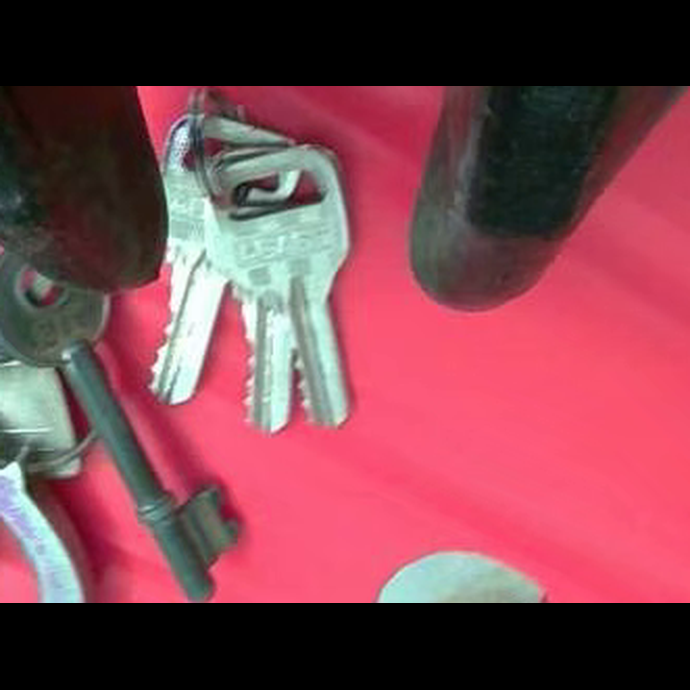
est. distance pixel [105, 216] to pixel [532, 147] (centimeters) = 4.6
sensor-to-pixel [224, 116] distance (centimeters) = 11.6
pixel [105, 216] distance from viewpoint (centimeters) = 8.7
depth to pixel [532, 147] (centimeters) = 6.2
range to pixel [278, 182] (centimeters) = 12.2
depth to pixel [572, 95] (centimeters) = 5.8
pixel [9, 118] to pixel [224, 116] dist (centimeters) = 5.7
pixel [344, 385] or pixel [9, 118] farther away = pixel [344, 385]
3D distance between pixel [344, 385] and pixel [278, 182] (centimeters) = 3.4
